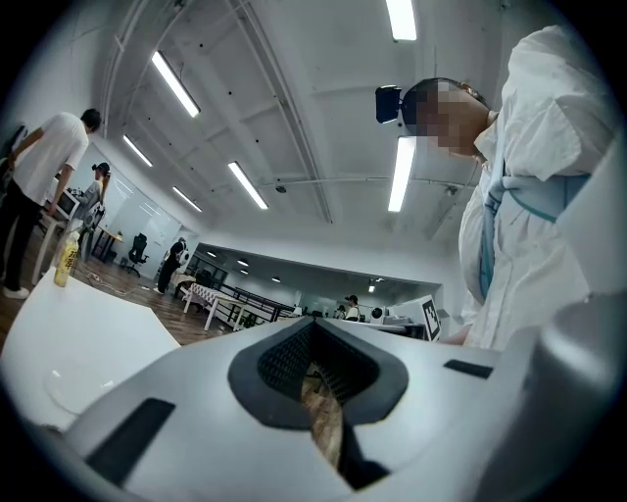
(1) Who's farther from the camera here, the spot at [415, 246] or the spot at [306, 210]? Tell me briefly.
Solution: I think the spot at [306, 210].
(2) What is the depth value of the spot at [336, 194], in metres? Tell me briefly.
Solution: 2.90 meters from the camera.
(3) Could you tell me how far apart the spot at [290, 240] and the spot at [445, 213] really are, in metres? Tell me briefly.
Solution: They're about 3.33 meters apart.
(4) From where this photo was taken, how far away is the spot at [411, 293], in metres? Tell me briefly.
Solution: 3.97 meters or so.
(5) Determine whether the spot at [256, 194] is located at a distance greater than 5 meters from the camera.
Solution: No.
(6) camera to the spot at [290, 240] distance pls
(in metres) Tell me briefly.
Solution: That's 3.74 meters.
(7) what is distance of the spot at [445, 213] to the camera
(in metres) Tell me briefly.
Solution: The camera is 1.95 meters from the spot at [445, 213].
(8) need distance the spot at [415, 246] to the spot at [306, 210]
(in metres) Tell me briefly.
Solution: ~2.70 meters
